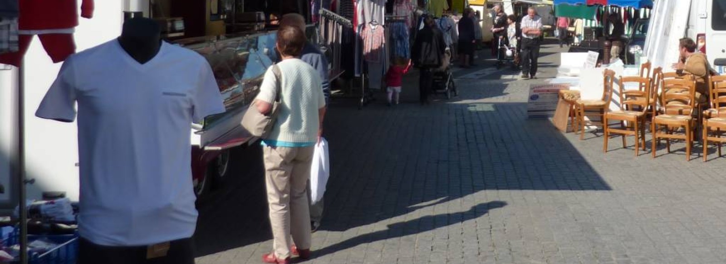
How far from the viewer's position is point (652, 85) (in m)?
12.2

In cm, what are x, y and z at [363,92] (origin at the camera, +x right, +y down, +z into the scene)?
(1, -69, 1691)

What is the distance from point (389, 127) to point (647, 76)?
3.94 meters

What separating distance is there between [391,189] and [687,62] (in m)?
4.89

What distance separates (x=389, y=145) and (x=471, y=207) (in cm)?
404

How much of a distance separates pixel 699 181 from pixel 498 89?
430 inches

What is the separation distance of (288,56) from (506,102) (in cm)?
1227

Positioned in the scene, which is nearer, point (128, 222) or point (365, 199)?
point (128, 222)

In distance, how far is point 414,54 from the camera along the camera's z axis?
58.5ft

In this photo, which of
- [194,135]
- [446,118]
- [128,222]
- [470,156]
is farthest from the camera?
[446,118]

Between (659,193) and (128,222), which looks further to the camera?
(659,193)

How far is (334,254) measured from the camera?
7.02m

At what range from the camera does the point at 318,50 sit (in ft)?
23.5

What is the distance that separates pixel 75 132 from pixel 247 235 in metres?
1.82

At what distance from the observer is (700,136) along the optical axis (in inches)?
510

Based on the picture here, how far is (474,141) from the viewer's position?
43.5 feet

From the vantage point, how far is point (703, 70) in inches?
481

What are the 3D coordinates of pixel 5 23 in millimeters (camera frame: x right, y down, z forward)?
(-1371, -415, 3688)

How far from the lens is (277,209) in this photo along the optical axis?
6527 millimetres

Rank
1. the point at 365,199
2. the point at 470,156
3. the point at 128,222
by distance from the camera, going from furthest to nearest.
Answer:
the point at 470,156, the point at 365,199, the point at 128,222

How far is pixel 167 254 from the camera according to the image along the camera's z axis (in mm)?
3812

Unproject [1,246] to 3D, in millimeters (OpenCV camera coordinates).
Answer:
(-1925, 611, 5121)
